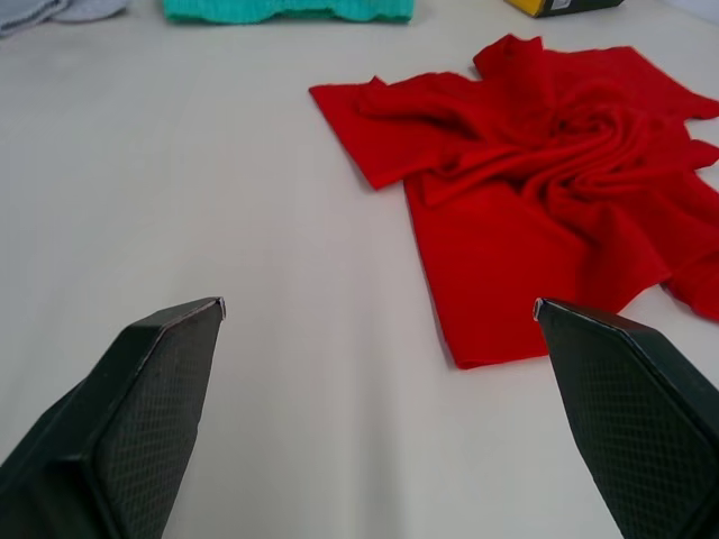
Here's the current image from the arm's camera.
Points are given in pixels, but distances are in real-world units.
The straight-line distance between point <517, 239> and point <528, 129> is 107 millimetres.
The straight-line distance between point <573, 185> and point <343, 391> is 192 millimetres.
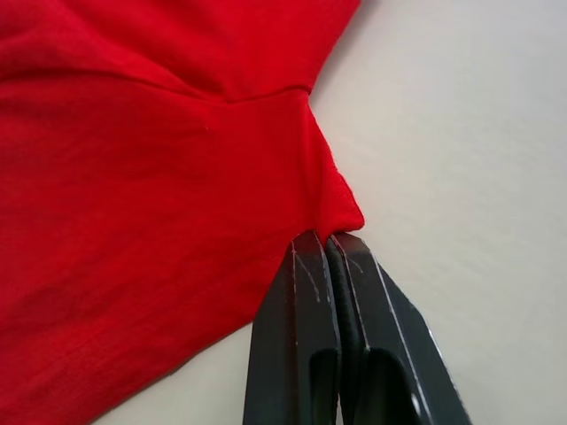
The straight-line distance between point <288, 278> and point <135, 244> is 70 millimetres.
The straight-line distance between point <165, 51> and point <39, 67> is 57 millimetres.
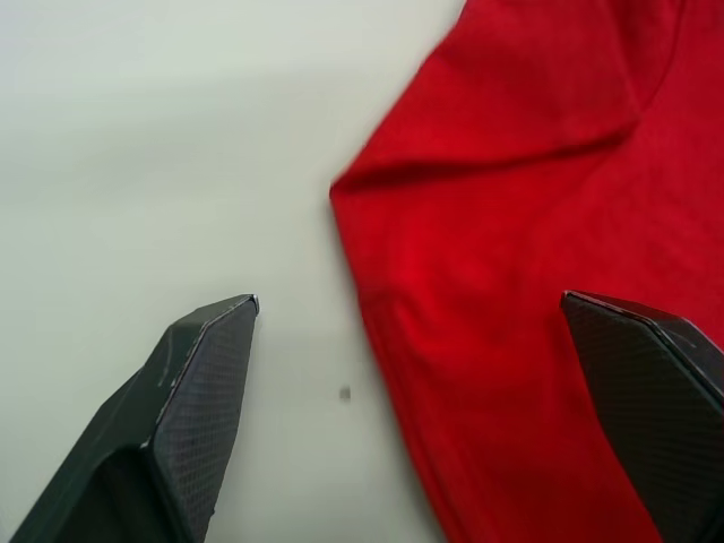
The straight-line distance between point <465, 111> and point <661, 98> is 62 millimetres.
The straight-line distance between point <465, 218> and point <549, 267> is 24 millimetres.
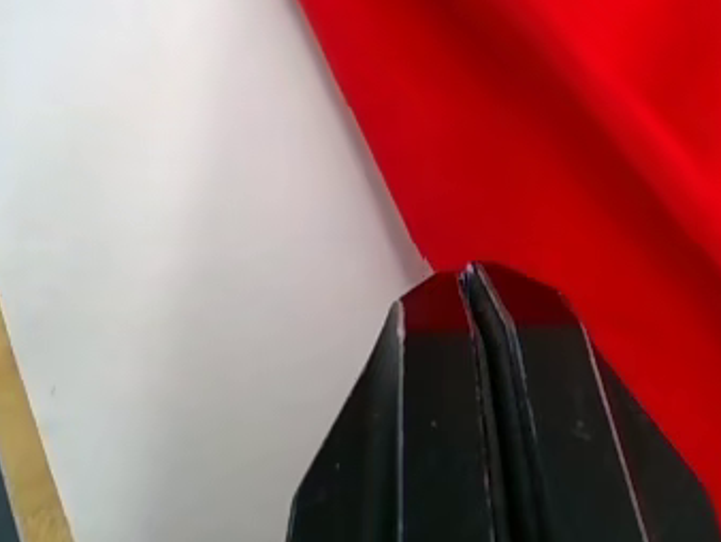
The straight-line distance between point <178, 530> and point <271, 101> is 66 millimetres.
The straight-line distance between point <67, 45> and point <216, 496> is 87 millimetres.
